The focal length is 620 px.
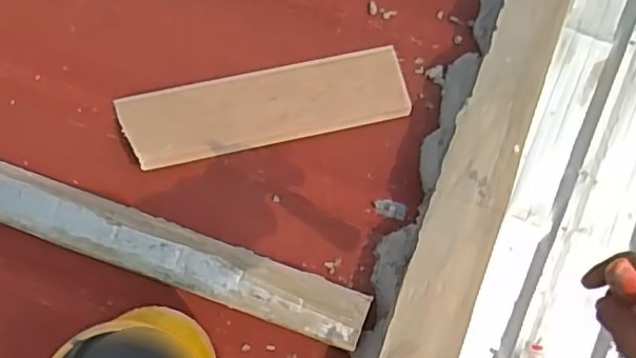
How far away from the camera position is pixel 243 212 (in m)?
0.848

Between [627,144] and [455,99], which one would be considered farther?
[627,144]

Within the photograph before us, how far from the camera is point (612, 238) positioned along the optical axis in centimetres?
194.6

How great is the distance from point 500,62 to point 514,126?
91 mm

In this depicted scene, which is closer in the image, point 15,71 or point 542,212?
point 15,71

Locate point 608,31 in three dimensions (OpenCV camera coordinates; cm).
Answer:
(89.9, -46.4, 201.5)

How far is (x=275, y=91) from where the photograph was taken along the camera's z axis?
897 mm

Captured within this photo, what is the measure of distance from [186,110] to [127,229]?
0.186m

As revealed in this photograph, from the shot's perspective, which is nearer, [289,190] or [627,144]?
[289,190]

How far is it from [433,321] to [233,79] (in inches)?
16.86

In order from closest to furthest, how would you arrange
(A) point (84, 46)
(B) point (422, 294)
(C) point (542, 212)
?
(B) point (422, 294)
(A) point (84, 46)
(C) point (542, 212)

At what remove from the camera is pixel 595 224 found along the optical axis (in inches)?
77.53

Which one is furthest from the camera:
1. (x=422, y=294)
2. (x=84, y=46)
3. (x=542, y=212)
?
(x=542, y=212)

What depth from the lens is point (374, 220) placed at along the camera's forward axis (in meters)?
0.865

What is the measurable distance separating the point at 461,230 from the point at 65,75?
590mm

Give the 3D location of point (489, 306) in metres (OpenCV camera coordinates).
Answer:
(0.496, 0.374, 1.895)

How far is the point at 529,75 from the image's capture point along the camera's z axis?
86.9cm

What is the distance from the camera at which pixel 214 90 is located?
2.896 feet

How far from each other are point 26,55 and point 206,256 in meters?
0.400

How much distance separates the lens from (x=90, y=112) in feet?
2.812

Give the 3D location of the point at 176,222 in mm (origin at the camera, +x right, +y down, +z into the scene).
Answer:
(-192, 58, 827)

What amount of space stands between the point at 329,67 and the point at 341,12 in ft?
0.294

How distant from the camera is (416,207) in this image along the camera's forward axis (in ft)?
2.837
